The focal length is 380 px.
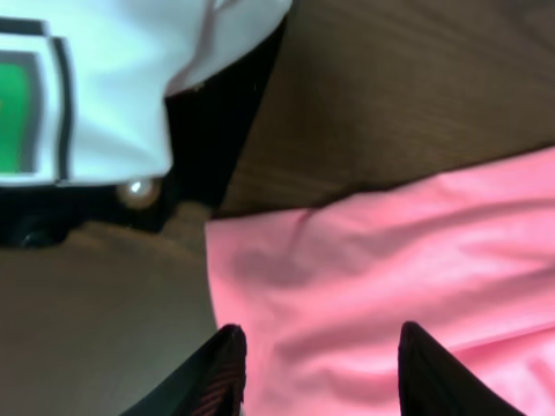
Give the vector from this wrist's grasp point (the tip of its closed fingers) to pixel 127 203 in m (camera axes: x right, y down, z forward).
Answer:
(-0.083, -0.036, 0.103)

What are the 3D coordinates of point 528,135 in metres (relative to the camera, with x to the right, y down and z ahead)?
(0.199, -0.057, 0.277)

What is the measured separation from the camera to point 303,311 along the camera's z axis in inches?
9.56

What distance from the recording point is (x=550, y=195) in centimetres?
27.0

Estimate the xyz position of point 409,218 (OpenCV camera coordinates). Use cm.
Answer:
(9.4, 0.8, 25.9)

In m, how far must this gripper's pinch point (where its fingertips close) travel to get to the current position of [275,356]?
0.153

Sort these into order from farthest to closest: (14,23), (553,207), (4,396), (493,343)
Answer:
(553,207), (493,343), (4,396), (14,23)

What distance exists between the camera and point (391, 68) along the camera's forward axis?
0.911 feet

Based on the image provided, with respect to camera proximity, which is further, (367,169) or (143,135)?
(367,169)

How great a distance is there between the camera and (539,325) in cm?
25.1

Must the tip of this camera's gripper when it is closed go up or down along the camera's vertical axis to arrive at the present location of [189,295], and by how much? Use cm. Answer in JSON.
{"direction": "down", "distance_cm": 2.1}

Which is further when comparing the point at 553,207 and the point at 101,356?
the point at 553,207

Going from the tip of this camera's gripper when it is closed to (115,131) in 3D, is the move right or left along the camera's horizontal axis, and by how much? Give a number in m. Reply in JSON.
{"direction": "left", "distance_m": 0.082}

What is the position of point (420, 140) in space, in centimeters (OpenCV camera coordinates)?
(10.6, -5.0, 27.0)

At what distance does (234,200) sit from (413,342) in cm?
18.6

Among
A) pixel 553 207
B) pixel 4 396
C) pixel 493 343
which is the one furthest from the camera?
pixel 553 207

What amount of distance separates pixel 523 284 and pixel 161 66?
272 mm

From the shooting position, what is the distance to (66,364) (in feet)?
0.752

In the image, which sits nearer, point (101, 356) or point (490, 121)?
point (101, 356)

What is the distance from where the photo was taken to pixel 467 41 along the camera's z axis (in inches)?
11.31

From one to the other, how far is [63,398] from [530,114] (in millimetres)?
377

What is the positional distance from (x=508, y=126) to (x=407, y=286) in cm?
15.2

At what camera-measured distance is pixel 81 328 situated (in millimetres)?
233

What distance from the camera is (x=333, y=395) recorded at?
0.775 ft

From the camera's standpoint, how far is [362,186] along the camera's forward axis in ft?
0.855

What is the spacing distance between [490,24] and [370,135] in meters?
0.149
